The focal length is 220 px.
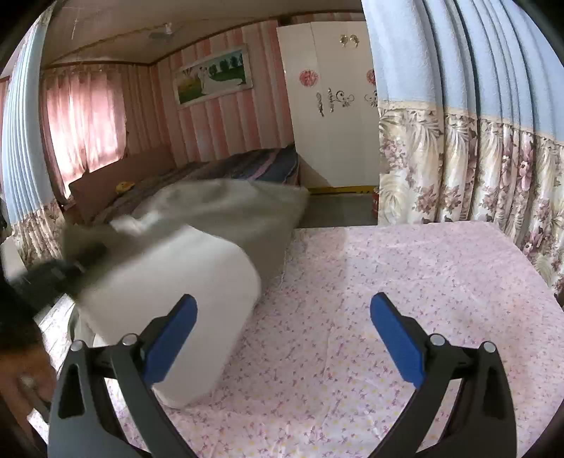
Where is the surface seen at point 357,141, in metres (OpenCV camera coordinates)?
(0.850, -1.008, 2.194)

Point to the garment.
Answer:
[262, 218]

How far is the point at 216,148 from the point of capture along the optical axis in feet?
10.161

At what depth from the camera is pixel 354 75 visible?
5.980 ft

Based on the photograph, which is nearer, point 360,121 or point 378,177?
point 360,121

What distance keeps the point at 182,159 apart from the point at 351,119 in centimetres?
272.0

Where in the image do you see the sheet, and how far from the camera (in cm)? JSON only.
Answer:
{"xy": [388, 282], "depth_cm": 26.3}

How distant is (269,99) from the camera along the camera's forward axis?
2.613 m

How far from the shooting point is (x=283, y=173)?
165.5 centimetres

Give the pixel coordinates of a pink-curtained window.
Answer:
[85,120]

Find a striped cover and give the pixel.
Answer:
[229,169]

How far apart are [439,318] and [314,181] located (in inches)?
96.25

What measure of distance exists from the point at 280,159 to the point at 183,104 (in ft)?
6.863

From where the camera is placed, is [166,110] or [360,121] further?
[166,110]

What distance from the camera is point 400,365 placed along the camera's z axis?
0.215 ft

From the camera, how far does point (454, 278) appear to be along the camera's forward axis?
0.232 m

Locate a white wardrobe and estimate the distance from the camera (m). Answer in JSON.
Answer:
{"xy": [328, 106], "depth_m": 2.061}

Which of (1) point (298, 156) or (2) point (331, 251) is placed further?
(1) point (298, 156)

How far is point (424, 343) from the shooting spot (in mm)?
61

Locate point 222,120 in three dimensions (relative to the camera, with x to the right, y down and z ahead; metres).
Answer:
(-0.892, -1.655, 2.851)

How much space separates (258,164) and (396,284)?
1.979 m

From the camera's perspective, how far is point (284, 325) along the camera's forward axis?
9.25 inches
